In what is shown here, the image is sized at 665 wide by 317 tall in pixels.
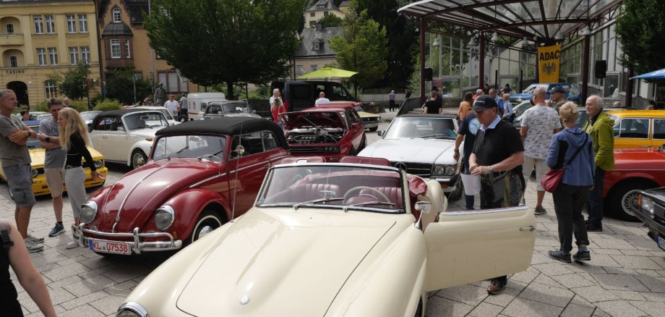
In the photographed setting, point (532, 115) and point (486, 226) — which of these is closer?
point (486, 226)

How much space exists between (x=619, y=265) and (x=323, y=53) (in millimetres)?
64712

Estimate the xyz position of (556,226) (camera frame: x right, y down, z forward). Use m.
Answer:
(3.25, 0.99, 7.05)

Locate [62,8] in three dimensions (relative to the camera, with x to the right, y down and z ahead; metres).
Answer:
(-30.92, -17.18, 55.72)

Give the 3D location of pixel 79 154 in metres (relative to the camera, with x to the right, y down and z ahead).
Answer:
(-3.52, -0.06, 6.76)

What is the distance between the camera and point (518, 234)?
3.99m

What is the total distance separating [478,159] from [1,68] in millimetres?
65184

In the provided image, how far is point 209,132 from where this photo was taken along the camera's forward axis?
696 centimetres

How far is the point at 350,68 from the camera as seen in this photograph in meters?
42.1

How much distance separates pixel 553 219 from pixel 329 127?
19.2ft

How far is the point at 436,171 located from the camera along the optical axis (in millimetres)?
8086

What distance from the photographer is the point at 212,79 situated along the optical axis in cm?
3375

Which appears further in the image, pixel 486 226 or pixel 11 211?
pixel 11 211

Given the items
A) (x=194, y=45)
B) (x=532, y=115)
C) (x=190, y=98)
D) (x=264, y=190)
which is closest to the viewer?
(x=264, y=190)

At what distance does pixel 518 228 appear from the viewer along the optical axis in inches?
157

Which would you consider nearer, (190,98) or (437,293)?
(437,293)

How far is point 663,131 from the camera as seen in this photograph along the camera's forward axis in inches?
342

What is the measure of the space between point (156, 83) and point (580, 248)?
5399cm

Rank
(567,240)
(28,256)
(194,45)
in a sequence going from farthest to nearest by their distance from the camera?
(194,45)
(567,240)
(28,256)

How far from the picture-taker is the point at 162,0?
106ft

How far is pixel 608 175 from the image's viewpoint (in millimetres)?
7316

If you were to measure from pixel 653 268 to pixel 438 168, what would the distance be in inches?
133

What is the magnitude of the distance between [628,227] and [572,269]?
2.24 meters
